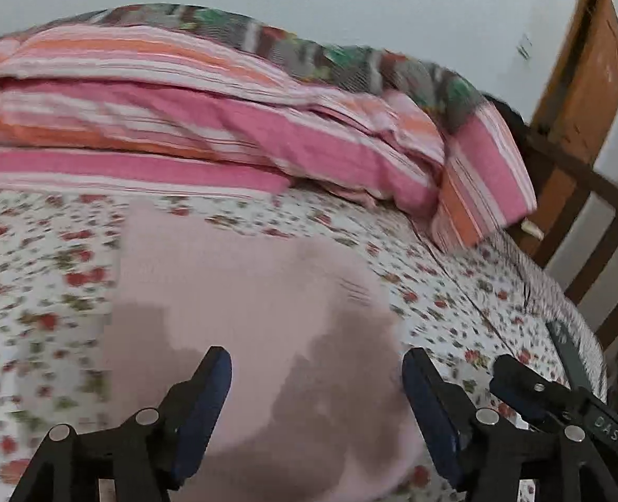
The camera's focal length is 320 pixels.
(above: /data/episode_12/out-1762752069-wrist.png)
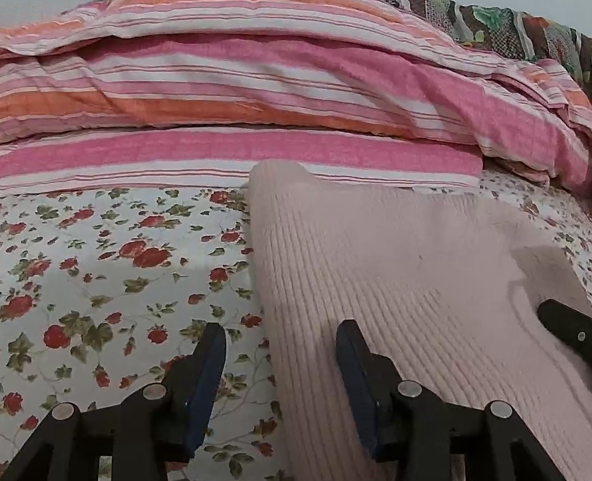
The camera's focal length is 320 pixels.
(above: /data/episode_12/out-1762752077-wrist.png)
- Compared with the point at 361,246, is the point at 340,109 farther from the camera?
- Yes.
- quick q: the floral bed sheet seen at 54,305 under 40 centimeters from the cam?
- Yes.
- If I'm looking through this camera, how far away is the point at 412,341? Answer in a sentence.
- The range from the camera to the point at 412,341 is 12.3 centimeters.
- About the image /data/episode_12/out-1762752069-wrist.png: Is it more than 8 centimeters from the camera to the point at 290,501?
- Yes.
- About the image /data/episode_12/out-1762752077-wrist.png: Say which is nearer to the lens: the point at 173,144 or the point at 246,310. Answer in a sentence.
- Of the point at 173,144 and the point at 246,310, the shallower in depth is the point at 246,310.
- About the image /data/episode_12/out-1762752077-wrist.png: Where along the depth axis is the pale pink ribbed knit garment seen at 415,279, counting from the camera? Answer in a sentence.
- The picture puts the pale pink ribbed knit garment seen at 415,279 at a depth of 15.8 centimeters.
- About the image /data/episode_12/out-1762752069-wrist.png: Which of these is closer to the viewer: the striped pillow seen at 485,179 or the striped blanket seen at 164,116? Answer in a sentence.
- Weighing the striped pillow seen at 485,179 against the striped blanket seen at 164,116 for camera distance, the nearer is the striped blanket.
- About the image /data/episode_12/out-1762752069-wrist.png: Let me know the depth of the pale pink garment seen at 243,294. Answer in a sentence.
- Along the camera's viewing axis, the pale pink garment seen at 243,294 is 26.6 centimeters out.
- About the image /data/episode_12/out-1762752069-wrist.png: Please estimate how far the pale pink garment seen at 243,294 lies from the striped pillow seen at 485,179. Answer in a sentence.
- The distance separating the pale pink garment seen at 243,294 and the striped pillow seen at 485,179 is roughly 46.7 centimeters.
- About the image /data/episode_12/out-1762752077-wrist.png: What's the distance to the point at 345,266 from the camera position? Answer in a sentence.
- The camera is separated from the point at 345,266 by 16.3 centimeters.
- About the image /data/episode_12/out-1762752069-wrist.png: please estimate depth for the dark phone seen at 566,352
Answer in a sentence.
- Relative to the camera, the dark phone seen at 566,352 sits at a depth of 36.9 centimeters.
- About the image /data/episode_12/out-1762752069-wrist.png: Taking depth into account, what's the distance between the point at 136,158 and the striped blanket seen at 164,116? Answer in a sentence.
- The direct distance between the point at 136,158 and the striped blanket seen at 164,116 works out to 7.6 centimeters.
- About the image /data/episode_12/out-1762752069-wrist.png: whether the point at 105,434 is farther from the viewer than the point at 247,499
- No.
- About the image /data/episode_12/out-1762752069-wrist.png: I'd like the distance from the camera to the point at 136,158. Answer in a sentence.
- From where the picture was taken, the point at 136,158 is about 42.3 centimeters away.
